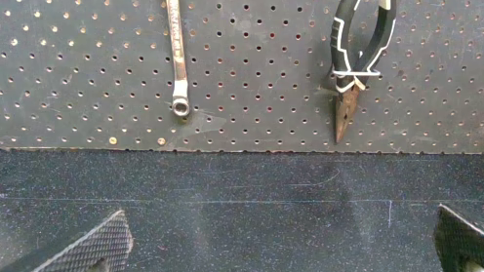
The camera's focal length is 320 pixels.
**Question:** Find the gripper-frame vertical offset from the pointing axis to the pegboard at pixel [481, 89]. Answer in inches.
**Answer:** Move 2.4in down.

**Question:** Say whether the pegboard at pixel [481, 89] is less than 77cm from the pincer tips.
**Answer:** yes

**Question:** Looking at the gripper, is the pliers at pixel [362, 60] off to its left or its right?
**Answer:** My answer: right.

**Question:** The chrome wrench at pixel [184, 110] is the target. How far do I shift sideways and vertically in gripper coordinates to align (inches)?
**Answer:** Move 4.3in to the left and 3.0in down.

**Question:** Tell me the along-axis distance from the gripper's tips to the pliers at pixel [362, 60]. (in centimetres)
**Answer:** 22.4cm along the approach axis.

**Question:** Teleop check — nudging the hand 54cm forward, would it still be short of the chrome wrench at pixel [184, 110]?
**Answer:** no

